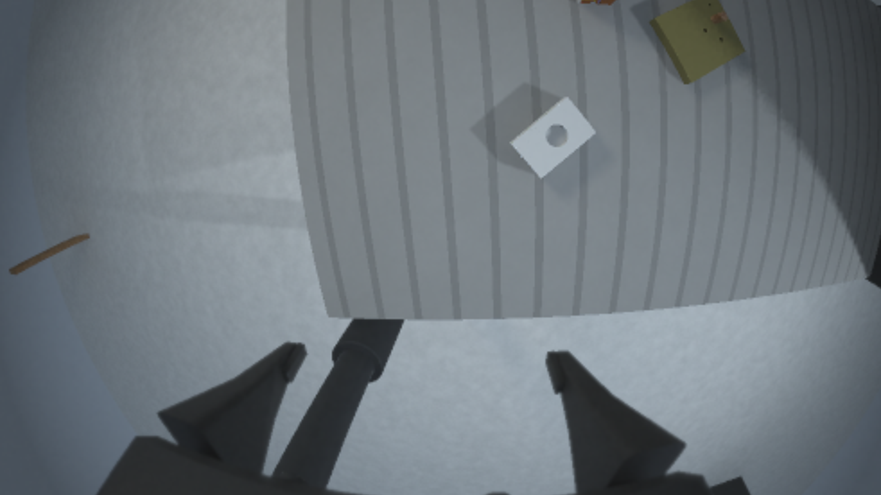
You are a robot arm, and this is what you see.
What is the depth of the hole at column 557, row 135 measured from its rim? 12 millimeters
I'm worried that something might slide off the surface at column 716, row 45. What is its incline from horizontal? 0°
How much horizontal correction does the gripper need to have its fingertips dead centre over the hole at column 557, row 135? 115 millimeters
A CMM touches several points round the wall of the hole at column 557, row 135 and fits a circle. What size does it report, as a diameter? 26 millimeters
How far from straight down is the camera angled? 22°
